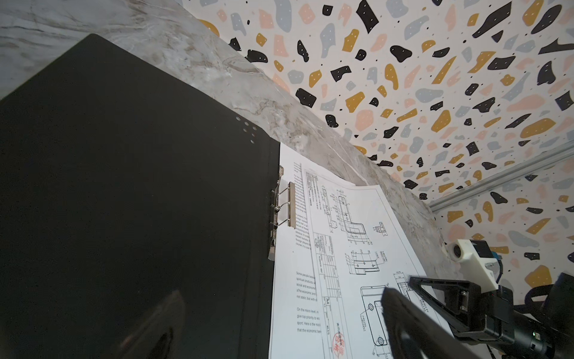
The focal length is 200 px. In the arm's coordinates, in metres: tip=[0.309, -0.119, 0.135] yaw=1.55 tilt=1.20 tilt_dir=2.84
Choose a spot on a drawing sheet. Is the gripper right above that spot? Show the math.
Drawing sheet: at (345, 255)
Where the gripper would land: (199, 325)
Error right in the image ~ 0.219 m
Error up in the image ~ 0.102 m
Image right, in the arm's axes = (cos(yaw), sin(yaw)) = (cos(1.55), sin(1.55)) = (0.021, 1.000)
Image up, in the arm's axes = (-sin(yaw), cos(yaw)) = (-1.000, 0.021)
Move = error right * image right + error up * image up = 0.219 * (0.021, 1.000) + 0.102 * (-1.000, 0.021) = (-0.097, 0.221) m
Target = tip + move = (0.309, -0.119) + (-0.097, 0.221) = (0.212, 0.102) m
Distance to move = sqrt((-0.097)**2 + 0.221**2) = 0.241 m
Lined up (within 0.02 m)? 0.241 >= 0.02, so no
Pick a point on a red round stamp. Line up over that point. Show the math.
Red round stamp: at (337, 339)
Where the gripper would land: (199, 325)
Error right in the image ~ 0.176 m
Error up in the image ~ -0.007 m
Image right, in the arm's axes = (cos(yaw), sin(yaw)) = (cos(1.55), sin(1.55)) = (0.021, 1.000)
Image up, in the arm's axes = (-sin(yaw), cos(yaw)) = (-1.000, 0.021)
Move = error right * image right + error up * image up = 0.176 * (0.021, 1.000) + (-0.007) * (-1.000, 0.021) = (0.011, 0.176) m
Target = tip + move = (0.309, -0.119) + (0.011, 0.176) = (0.320, 0.057) m
Distance to move = sqrt(0.011**2 + 0.176**2) = 0.176 m
Already lined up (within 0.02 m)? 0.176 >= 0.02, so no
